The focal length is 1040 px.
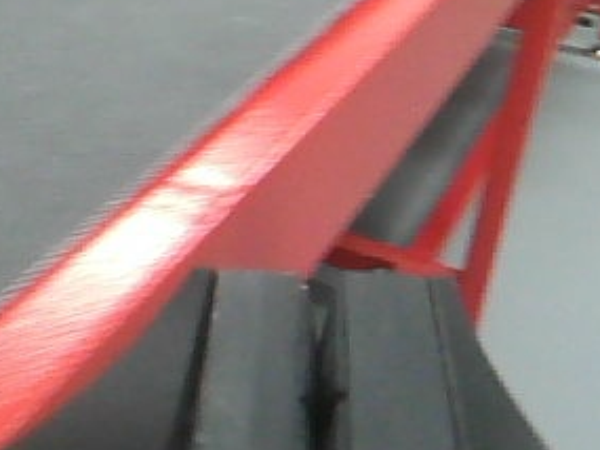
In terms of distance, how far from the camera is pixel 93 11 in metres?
0.48

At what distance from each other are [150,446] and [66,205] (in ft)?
0.86

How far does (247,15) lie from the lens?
48.9 cm

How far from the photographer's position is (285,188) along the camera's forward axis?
39.0 centimetres

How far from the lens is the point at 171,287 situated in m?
0.31

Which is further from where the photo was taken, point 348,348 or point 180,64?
point 180,64

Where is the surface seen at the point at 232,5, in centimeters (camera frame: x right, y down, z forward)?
(-3.3, -10.8, 50.2)

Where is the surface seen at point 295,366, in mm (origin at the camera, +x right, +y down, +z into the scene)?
(0, 14, 105)

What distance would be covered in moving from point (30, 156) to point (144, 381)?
0.28m

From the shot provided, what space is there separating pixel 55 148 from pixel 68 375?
0.400 feet

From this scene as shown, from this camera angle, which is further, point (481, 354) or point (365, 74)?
point (365, 74)

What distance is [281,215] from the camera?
1.283ft

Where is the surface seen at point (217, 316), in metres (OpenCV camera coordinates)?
(-0.009, 0.010, 0.111)

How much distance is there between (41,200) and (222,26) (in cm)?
16.7

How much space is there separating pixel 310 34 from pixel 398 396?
0.39m

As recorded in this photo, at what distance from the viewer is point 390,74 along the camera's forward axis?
49.0 centimetres

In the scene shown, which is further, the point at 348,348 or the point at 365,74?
the point at 365,74

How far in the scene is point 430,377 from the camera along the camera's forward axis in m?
0.10

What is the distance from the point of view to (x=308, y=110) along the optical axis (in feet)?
1.35

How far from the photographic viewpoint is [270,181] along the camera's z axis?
37.4cm

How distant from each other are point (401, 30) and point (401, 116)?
0.176 ft
